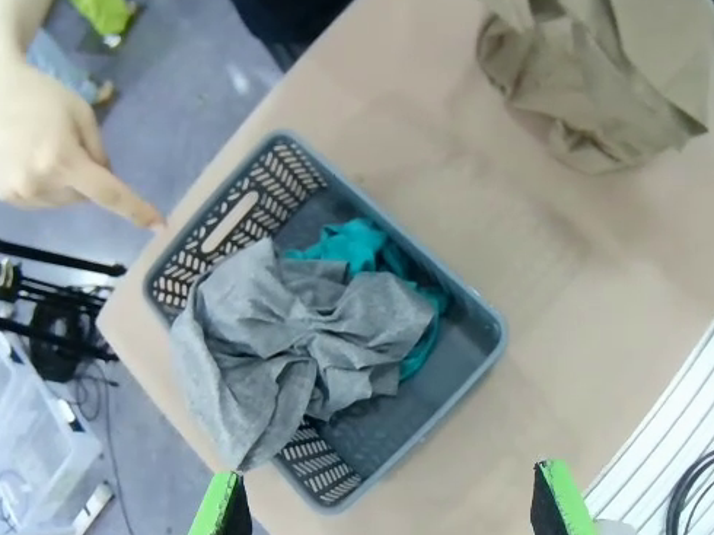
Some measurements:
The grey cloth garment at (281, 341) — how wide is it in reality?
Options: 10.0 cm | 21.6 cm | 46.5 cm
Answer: 21.6 cm
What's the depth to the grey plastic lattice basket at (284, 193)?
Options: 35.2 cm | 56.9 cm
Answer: 56.9 cm
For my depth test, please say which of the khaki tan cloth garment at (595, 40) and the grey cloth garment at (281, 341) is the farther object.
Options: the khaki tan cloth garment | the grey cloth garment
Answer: the grey cloth garment
